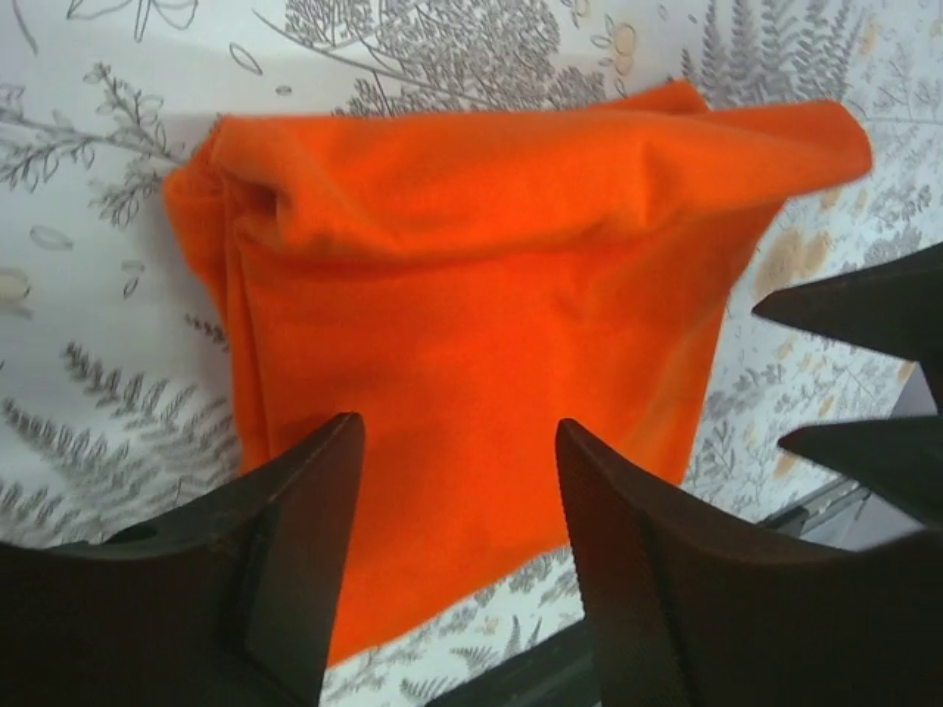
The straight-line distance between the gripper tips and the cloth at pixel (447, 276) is 0.042 m.
